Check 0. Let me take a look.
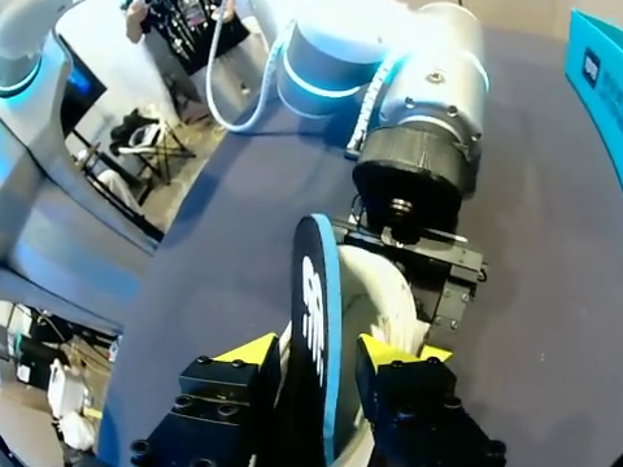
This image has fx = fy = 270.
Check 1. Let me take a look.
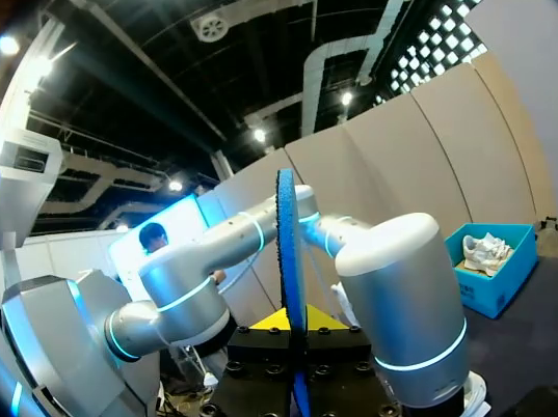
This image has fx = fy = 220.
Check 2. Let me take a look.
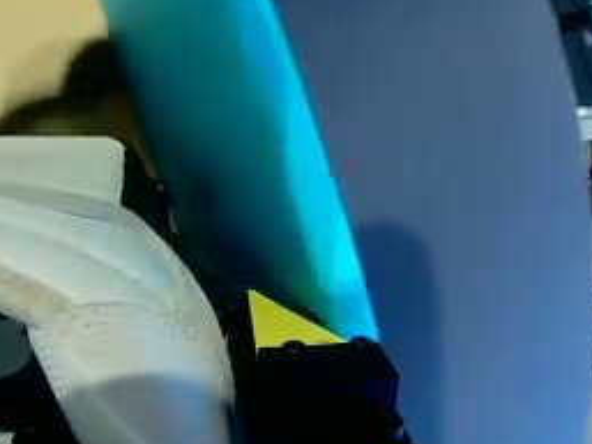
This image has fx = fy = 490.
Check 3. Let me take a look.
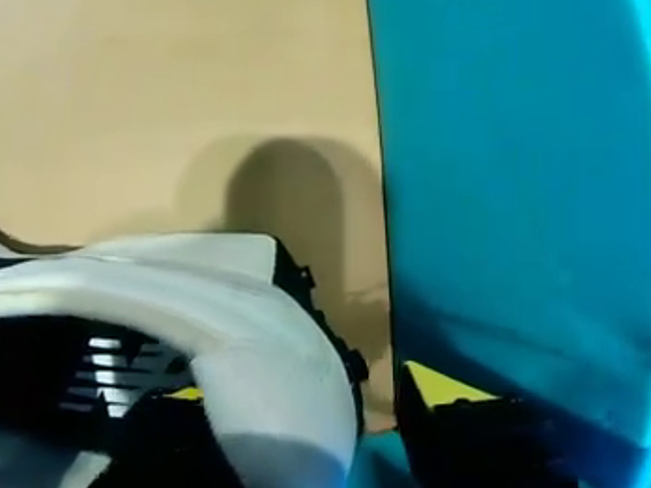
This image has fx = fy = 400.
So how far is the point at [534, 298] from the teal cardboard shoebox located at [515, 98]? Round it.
5 cm
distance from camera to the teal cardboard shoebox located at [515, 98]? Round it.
8 cm
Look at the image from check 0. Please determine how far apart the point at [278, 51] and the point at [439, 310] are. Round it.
33 cm
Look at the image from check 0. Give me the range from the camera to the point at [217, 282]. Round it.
31 cm
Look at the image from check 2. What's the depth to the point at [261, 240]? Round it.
11 cm
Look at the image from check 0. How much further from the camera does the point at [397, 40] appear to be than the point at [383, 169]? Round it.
6 cm
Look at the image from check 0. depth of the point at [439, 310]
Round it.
17 cm
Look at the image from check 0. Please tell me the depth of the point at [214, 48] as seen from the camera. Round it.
41 cm
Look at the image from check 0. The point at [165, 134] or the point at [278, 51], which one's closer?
The point at [278, 51]
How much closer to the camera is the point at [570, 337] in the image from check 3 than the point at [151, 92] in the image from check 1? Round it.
328 cm
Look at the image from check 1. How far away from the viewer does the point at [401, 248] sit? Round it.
13 cm
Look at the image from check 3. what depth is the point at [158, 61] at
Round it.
15 cm
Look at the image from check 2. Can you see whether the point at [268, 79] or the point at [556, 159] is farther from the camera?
The point at [556, 159]
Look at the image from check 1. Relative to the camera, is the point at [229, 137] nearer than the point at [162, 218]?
No
